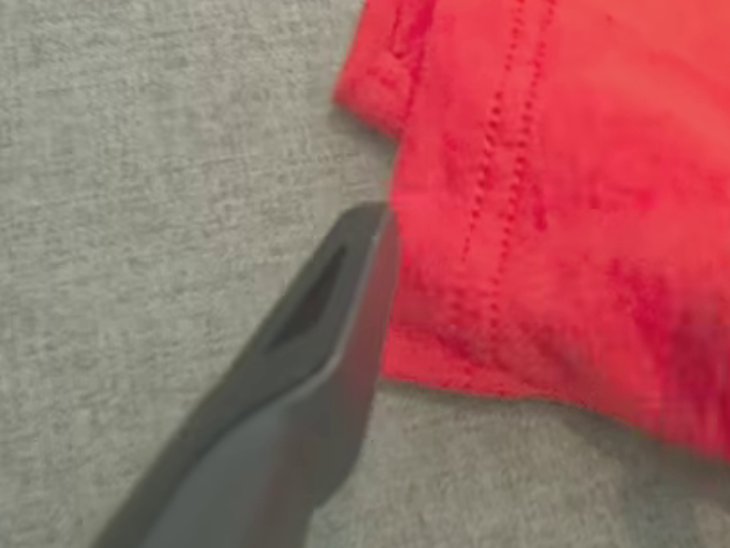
I'd like to know the distance between pixel column 588, row 334 and pixel column 20, row 173. Give it in meters.

approximately 0.088 meters

I'd like to know the distance between pixel column 47, row 512 and pixel column 610, row 545. Give it in meters.

approximately 0.075 meters

I'd like to know the distance between pixel column 195, row 211 and pixel column 637, row 336. Give it in meters.

approximately 0.069 meters

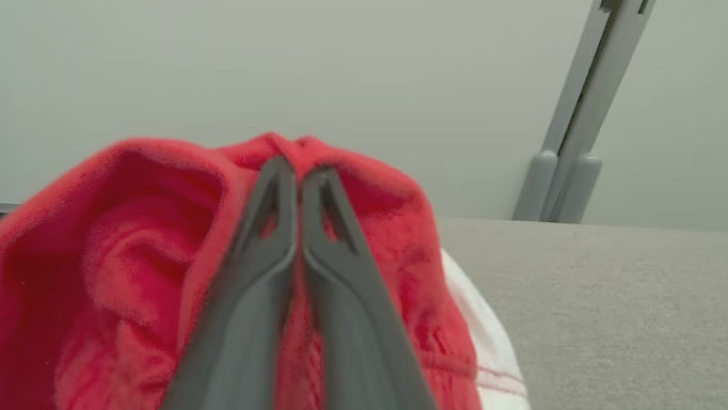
I'd like to know the distance between pixel column 626, row 239 and pixel column 272, row 205. Give it in meters.

approximately 0.488 meters

I'd like to know the distance between pixel column 683, row 77 and pixel column 559, row 343. Give it in meters.

approximately 0.594 meters

I'd like to know the distance between pixel column 331, row 60 and pixel column 702, row 116. Give it in meters.

approximately 0.568 meters

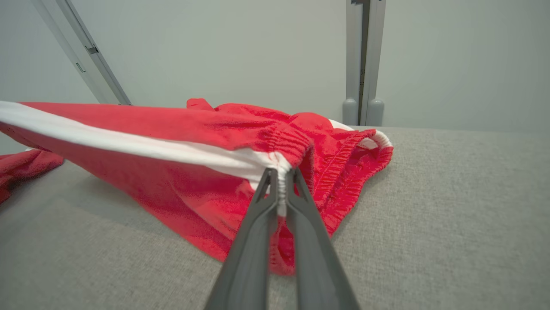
I'd like to know the distance between the slanted rail at column 82, row 51 and the red shorts at column 172, row 172. Give it in meters.

approximately 1.057 meters

I'd like to know the distance between pixel column 474, row 88 and the upright metal post at column 374, row 56. Give it in meters.

approximately 0.234 meters

I'd like to know the distance between pixel column 200, row 241 and pixel column 461, row 270. Give it in meters.

approximately 0.182 meters

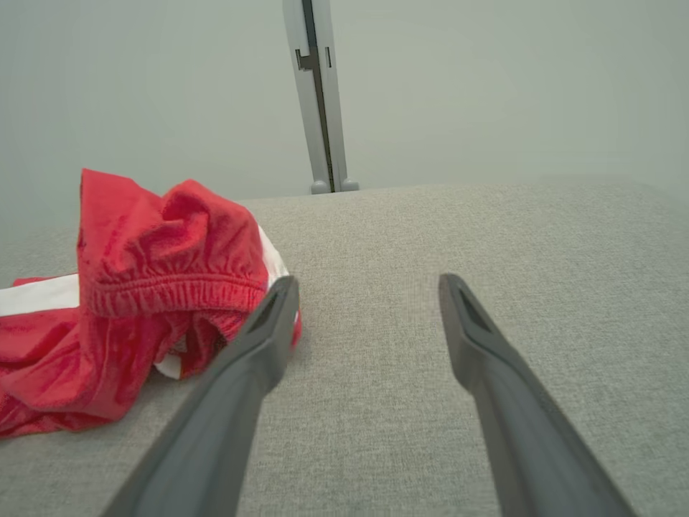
I'd like to know the distance between pixel column 453, row 192 and the metal post at column 320, row 92. Give it in meters.

approximately 0.443 meters

I'd like to know the distance between the bunched waistband at column 172, row 294 and pixel column 375, row 52. Give it in meters.

approximately 0.656 meters

I'd like to know the distance between pixel column 562, row 335 and pixel column 345, row 62. Give it in meters.

approximately 0.640 meters

